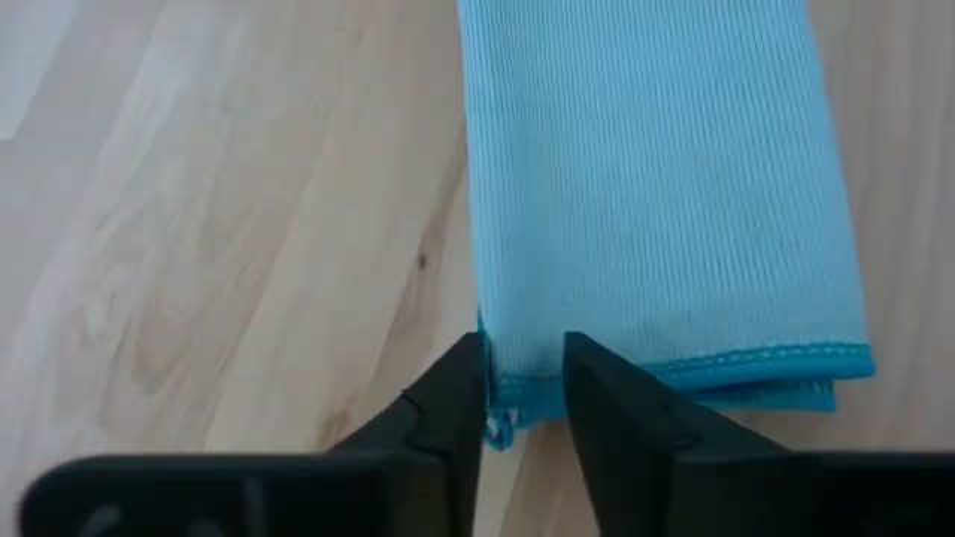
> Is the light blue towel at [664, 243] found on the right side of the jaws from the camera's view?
yes
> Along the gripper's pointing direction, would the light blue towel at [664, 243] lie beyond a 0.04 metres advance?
no
